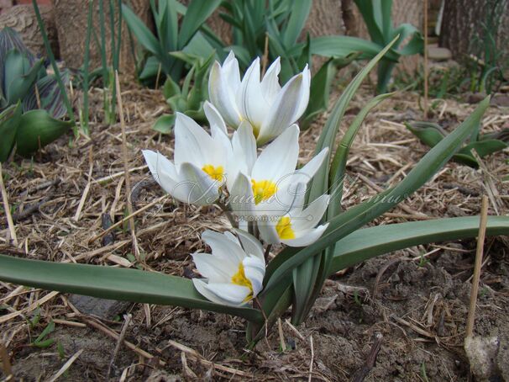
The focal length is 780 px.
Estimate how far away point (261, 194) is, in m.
0.300
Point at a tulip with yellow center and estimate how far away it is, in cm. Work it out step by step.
Position in the image: (194, 160)
Opposite edges: (177, 199), (216, 109)
Size in pixels = sqrt((216 - 177)^2 + (199 - 109)^2) = 98 px
Physical size: about 3.8 cm
Depth = focal length * physical size / size in pixels = 780 * 3.8 / 98 = 30.2 cm
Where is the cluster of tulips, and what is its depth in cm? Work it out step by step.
Position in the image: (244, 176)
Opposite edges: (239, 305), (257, 60)
Size in pixels = sqrt((257 - 239)^2 + (305 - 60)^2) = 246 px
Physical size: about 9.5 cm
Depth = focal length * physical size / size in pixels = 780 * 9.5 / 246 = 30.1 cm
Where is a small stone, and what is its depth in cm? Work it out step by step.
Position in the image: (98, 306)
Opposite edges: (69, 300), (126, 310)
Size in pixels = sqrt((126 - 69)^2 + (310 - 300)^2) = 58 px
Physical size: about 2.7 cm
Depth = focal length * physical size / size in pixels = 780 * 2.7 / 58 = 36.3 cm
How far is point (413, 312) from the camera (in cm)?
37.3
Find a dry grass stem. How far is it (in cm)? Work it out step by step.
Position in the image: (477, 264)
Opposite edges: (469, 336), (485, 195)
Size in pixels = sqrt((485 - 469)^2 + (336 - 195)^2) = 142 px
Physical size: about 5.9 cm
Depth = focal length * physical size / size in pixels = 780 * 5.9 / 142 = 32.4 cm
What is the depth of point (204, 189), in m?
0.289
